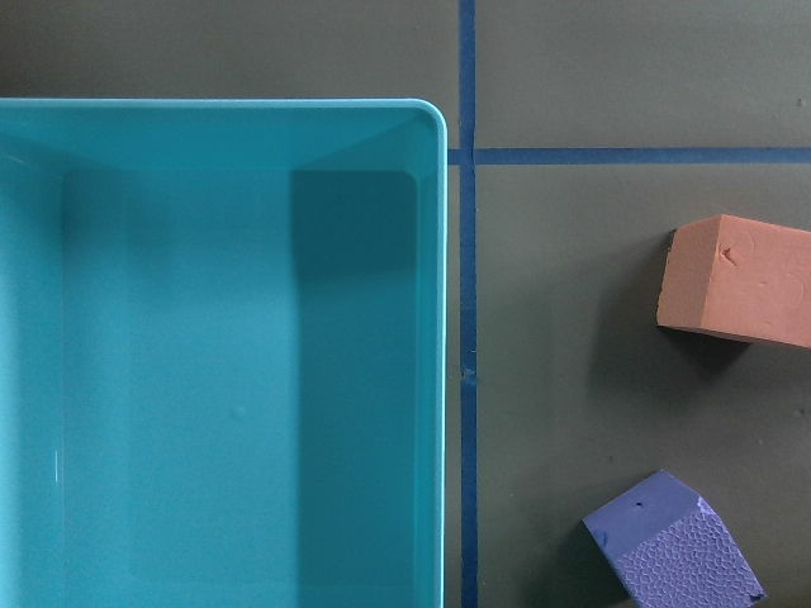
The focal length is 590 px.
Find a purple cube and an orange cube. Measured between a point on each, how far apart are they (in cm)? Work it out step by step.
Purple cube: at (668, 545), depth ≈ 31.1 cm
Orange cube: at (736, 284), depth ≈ 30.7 cm
Difference in the image plane ≈ 14.2 cm
Depth difference = 31.1 - 30.7 = 0.4 cm
Distance = sqrt(difference in the image plane^2 + depth difference^2) = sqrt(14.2^2 + 0.4^2) = 14.2 cm
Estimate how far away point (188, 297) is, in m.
0.363
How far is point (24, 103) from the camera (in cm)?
26.4
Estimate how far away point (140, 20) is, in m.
0.362
